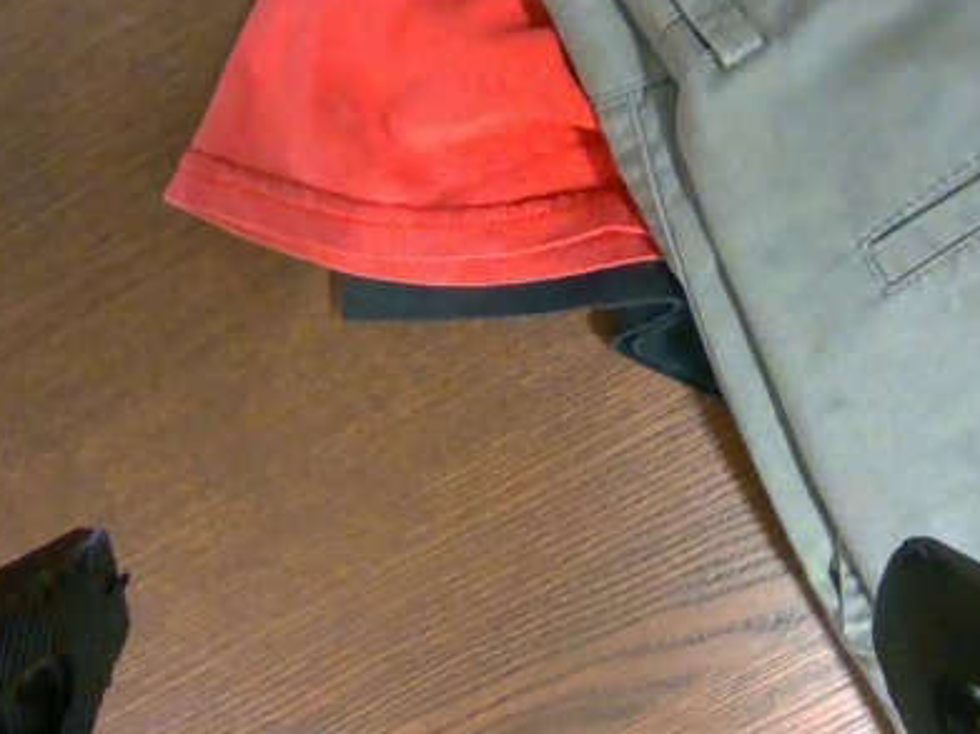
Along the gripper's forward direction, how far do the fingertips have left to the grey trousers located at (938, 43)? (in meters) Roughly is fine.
Around 0.12 meters forward.
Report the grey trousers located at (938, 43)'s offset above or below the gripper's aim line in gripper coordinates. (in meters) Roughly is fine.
You'd move 0.04 meters up.
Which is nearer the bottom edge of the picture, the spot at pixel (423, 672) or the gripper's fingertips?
The spot at pixel (423, 672) is closer to the bottom edge than the gripper's fingertips.
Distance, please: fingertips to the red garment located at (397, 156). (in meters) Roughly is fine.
My estimate: 0.14 meters.
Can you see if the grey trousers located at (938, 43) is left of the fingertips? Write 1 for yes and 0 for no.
0
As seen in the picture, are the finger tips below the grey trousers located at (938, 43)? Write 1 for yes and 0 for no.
1.
